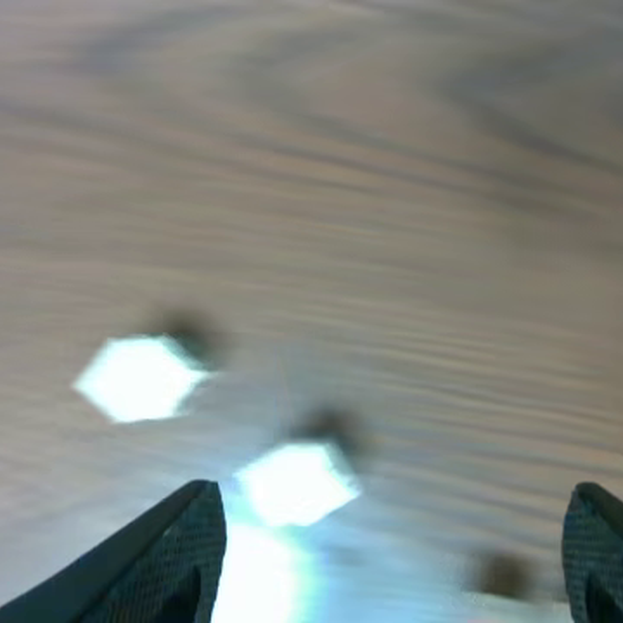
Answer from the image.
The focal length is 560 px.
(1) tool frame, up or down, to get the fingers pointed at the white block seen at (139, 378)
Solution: down
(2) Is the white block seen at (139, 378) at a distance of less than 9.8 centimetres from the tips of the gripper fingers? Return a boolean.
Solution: false
